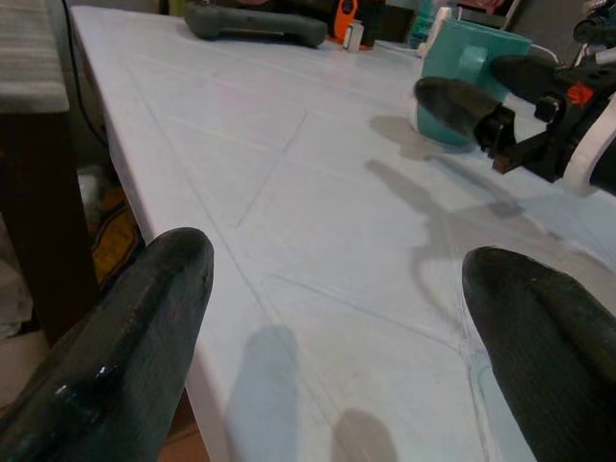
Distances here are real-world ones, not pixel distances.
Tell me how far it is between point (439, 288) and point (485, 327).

Roughly 10.2 centimeters

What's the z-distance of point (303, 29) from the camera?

Roughly 57.2 centimeters

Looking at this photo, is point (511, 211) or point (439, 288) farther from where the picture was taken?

Point (511, 211)

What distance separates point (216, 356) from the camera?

Roughly 13.6 centimeters

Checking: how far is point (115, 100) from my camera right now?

Roughly 29.5 centimeters

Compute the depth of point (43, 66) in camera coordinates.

Roughly 32.4 centimeters

